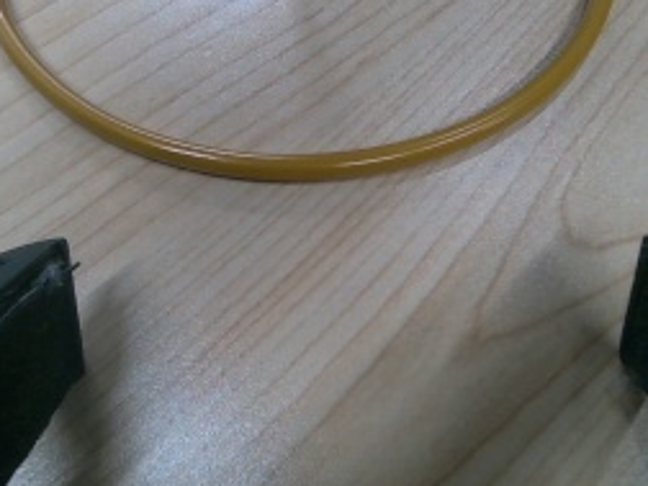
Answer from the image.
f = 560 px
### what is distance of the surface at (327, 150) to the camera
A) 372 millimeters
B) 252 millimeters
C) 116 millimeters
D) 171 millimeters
C) 116 millimeters

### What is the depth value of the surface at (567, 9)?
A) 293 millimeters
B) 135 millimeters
B) 135 millimeters

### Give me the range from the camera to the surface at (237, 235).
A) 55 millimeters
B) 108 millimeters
B) 108 millimeters

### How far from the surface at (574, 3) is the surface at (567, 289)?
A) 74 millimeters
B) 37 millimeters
A) 74 millimeters

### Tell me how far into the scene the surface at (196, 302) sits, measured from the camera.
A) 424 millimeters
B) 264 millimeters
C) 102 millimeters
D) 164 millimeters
C) 102 millimeters

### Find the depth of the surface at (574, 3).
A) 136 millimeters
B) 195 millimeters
A) 136 millimeters

